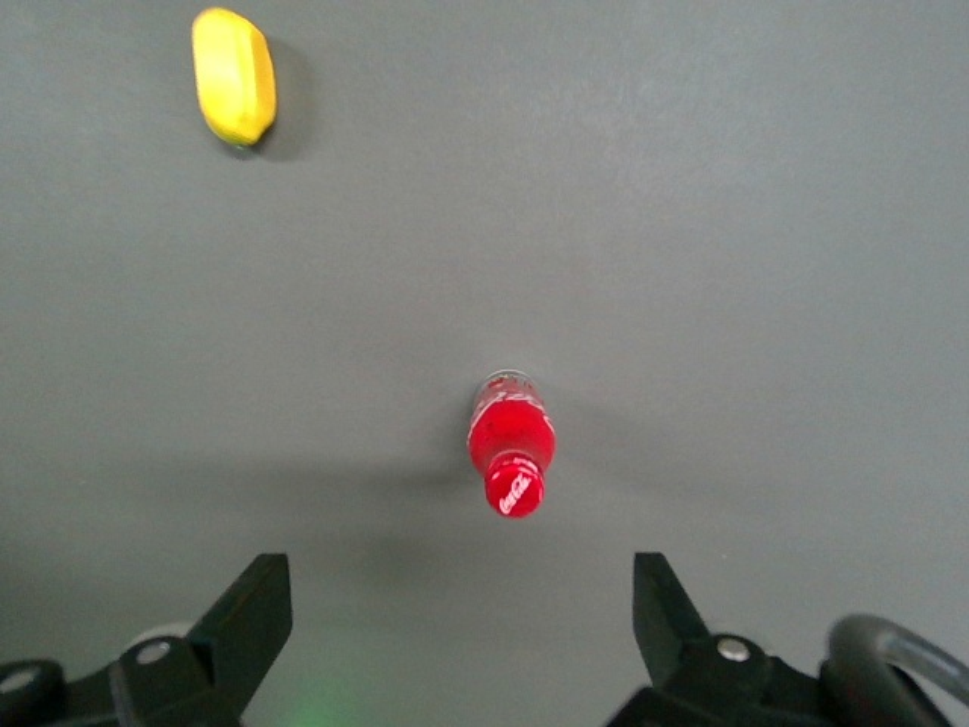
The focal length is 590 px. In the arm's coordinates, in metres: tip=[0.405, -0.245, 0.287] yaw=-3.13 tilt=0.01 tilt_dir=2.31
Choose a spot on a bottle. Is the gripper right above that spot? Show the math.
Bottle: pixel (509, 435)
Where the gripper would land: (473, 407)
Gap right in the image ≈ 0.020 m
Gap up in the image ≈ -0.004 m
Image right, in the arm's axes = (cos(yaw), sin(yaw)) = (cos(-3.13), sin(-3.13)) = (-1.000, -0.012)
Image up, in the arm's axes = (-sin(yaw), cos(yaw)) = (0.012, -1.000)
Move = gap right × image right + gap up × image up = 0.020 × (-1.000, -0.012) + (-0.004) × (0.012, -1.000) = (-0.020, 0.004) m
Target = tip + move = (0.405, -0.245) + (-0.020, 0.004) = (0.385, -0.241) m
Distance to move = √((-0.020)² + 0.004²) = 0.02040 m
Lined up (within 0.02 m)? 0.02040 ≥ 0.02, so no
